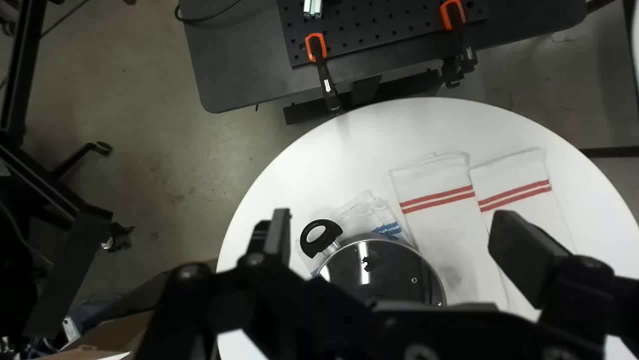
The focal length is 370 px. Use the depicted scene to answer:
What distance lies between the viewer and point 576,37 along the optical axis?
4.837 feet

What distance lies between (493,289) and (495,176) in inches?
9.25

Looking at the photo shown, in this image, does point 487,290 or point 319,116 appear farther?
point 319,116

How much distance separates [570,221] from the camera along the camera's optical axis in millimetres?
734

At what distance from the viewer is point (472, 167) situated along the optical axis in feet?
2.45

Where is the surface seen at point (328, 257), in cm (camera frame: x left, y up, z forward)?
(-1.6, -14.9, 71.9)

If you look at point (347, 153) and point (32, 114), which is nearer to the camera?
point (347, 153)

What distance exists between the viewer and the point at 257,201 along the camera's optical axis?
0.82m

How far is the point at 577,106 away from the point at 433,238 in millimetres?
1171

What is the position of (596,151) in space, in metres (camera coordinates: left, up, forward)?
(-1.071, 0.114, 1.425)

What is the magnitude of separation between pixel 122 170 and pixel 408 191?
5.005 ft

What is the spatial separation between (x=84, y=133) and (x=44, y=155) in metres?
0.24

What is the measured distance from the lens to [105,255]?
1.82 meters

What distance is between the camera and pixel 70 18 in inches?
68.79

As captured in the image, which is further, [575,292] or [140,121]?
[140,121]

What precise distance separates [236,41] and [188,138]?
1151 mm

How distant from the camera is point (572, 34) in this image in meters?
1.48

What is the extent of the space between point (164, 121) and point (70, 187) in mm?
606

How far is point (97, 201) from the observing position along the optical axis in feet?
5.92

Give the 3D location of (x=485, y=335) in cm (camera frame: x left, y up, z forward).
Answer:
(-4.0, -3.7, 8.8)

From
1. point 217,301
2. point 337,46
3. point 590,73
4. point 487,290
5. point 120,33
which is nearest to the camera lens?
point 217,301

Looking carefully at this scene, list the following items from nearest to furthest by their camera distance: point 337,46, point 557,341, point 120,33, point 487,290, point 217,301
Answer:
1. point 557,341
2. point 217,301
3. point 337,46
4. point 487,290
5. point 120,33

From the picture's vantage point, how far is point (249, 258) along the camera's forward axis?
0.11 m
